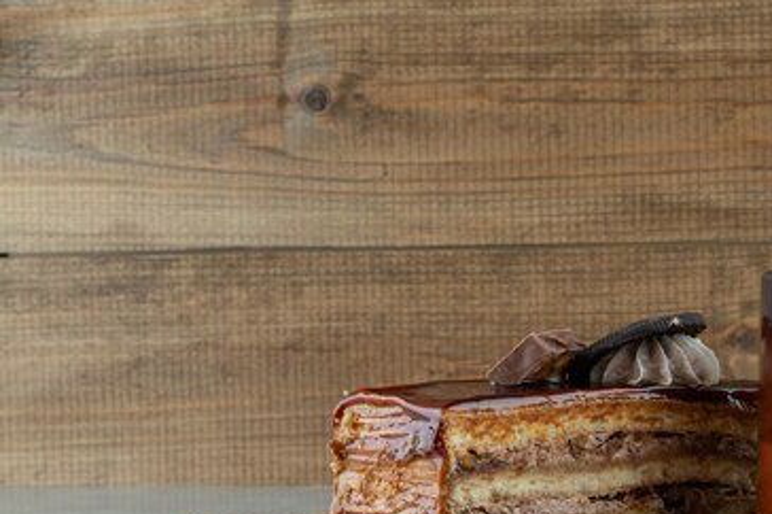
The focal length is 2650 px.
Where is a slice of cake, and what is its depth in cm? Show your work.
Pixel: (552, 440)
Opposite edges: (336, 466), (756, 415)
Size in the image = sqrt((756 - 336)**2 + (466 - 415)**2) = 423 px
Actual size ~ 13.9 cm
Distance from the camera = focal length * actual size / size in the image = 2650 * 13.9 / 423 = 87.1 cm
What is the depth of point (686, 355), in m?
0.908
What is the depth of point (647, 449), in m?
0.887
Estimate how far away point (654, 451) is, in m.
0.888
